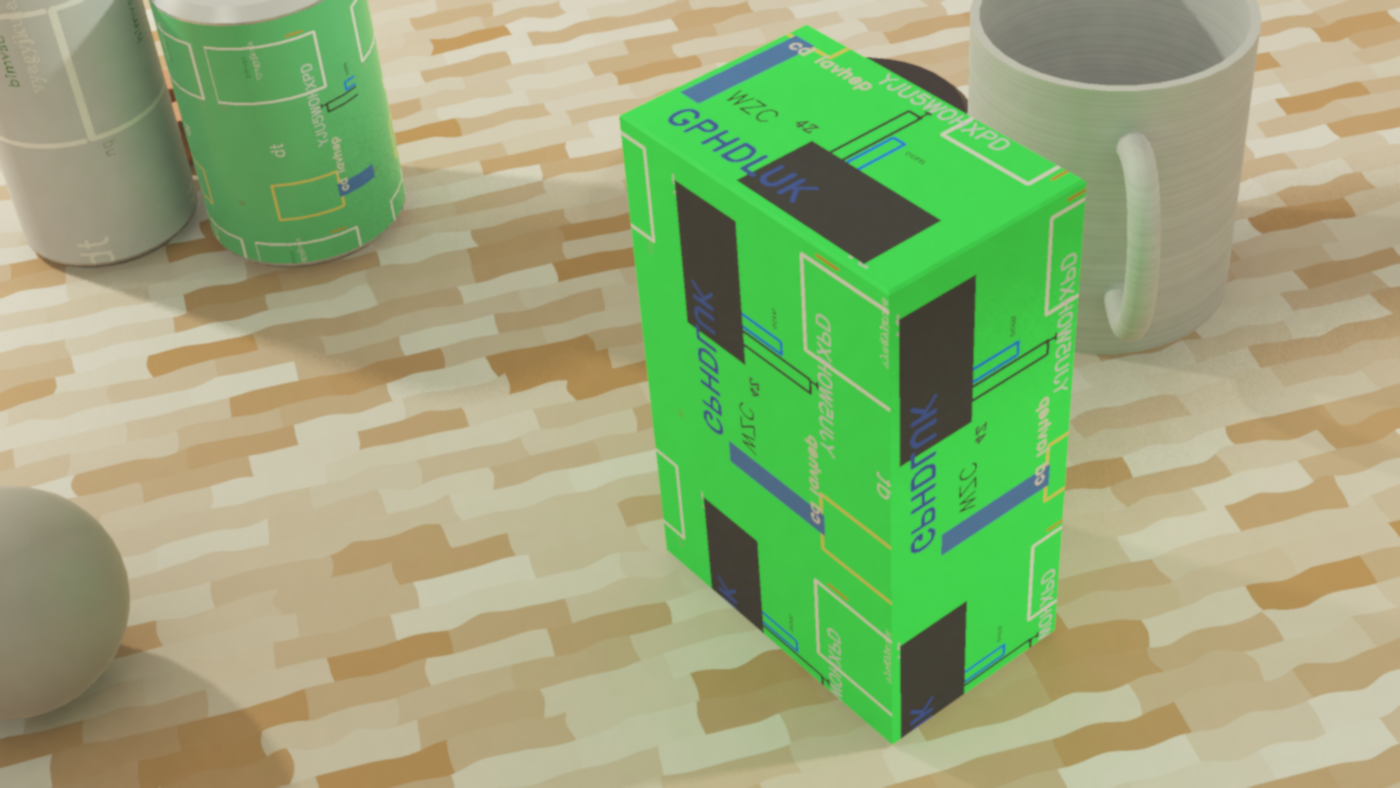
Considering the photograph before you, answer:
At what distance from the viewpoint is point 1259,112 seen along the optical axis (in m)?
0.783

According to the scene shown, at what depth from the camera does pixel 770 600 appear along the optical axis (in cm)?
58.1

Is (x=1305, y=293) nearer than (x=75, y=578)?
No

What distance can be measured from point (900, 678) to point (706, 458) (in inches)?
3.26

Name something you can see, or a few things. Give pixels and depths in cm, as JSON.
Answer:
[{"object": "box", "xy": [857, 366], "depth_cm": 48.3}]

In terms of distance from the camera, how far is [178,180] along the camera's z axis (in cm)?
75.7

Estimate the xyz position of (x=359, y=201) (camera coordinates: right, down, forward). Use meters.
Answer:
(-0.124, -0.070, 0.738)

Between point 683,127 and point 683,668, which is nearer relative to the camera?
point 683,127

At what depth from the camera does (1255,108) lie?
2.577 ft

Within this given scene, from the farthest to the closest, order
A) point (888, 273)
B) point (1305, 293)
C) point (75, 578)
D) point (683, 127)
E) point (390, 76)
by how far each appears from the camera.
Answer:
point (390, 76) > point (1305, 293) > point (75, 578) > point (683, 127) > point (888, 273)

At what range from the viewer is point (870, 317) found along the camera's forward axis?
0.468 meters

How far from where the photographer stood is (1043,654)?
1.914ft

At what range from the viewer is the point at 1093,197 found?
641 mm

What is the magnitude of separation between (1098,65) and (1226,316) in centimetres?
9.9

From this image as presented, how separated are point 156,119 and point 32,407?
0.381 ft

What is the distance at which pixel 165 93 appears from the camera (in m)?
0.744

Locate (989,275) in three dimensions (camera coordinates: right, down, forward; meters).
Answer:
(0.068, -0.028, 0.479)

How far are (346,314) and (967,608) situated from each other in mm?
280
